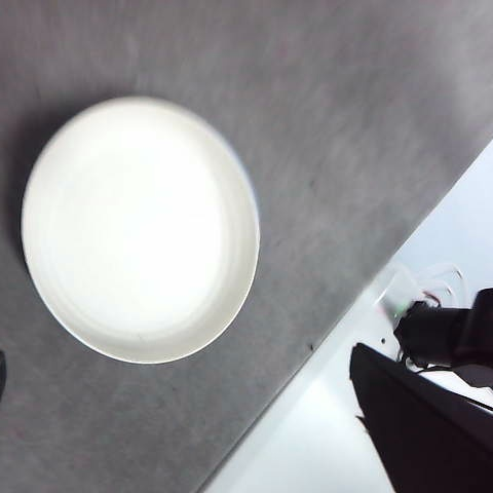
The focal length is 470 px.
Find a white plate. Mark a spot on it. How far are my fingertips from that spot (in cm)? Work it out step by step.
Where the fingertips would meet: at (184, 358), depth: about 12.3 cm
White plate: at (143, 231), depth: about 38.8 cm
Forward = object depth - fingertip depth = 38.8 - 12.3 = 26.5 cm
Right of the fingertips: about -3.2 cm
Down from the fingertips: about -4.2 cm
Total distance = sqrt(forward^2 + right^2 + down^2) = sqrt(26.5^2 + (-3.2)^2 + (-4.2)^2) = 27.0 cm
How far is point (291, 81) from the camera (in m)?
0.470
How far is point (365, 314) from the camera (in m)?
0.496
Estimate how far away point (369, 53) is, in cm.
51.5
